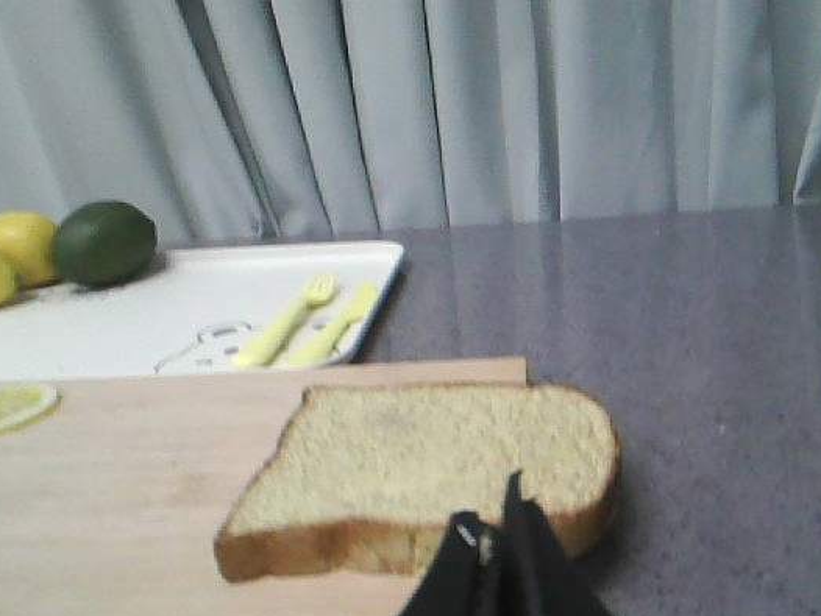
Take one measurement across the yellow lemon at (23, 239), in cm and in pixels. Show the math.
True span ≈ 6.3 cm
Edge pixels: (23, 211), (23, 284)
Span in pixels = 284 - 211 = 73 px
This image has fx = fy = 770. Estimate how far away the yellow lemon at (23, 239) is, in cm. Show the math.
Distance from the camera = focal length * true span / span in pixels = 770 * 6.3 / 73 = 66.5 cm
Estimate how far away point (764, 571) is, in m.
0.276
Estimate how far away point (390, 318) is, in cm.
54.8
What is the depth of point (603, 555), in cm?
29.3
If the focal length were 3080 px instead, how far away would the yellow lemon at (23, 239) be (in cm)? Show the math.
Distance from the camera = focal length * true span / span in pixels = 3080 * 6.3 / 73 = 265.8 cm
